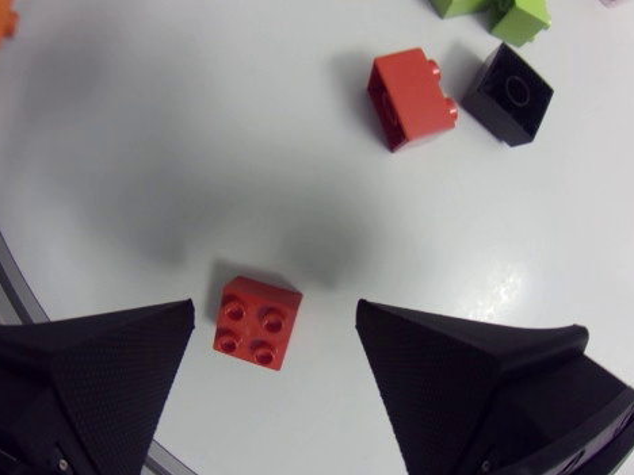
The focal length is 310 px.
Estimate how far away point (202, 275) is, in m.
0.145
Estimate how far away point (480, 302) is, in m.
0.120
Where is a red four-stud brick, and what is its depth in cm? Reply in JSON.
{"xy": [258, 322], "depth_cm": 12.2}
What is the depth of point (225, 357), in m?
0.148
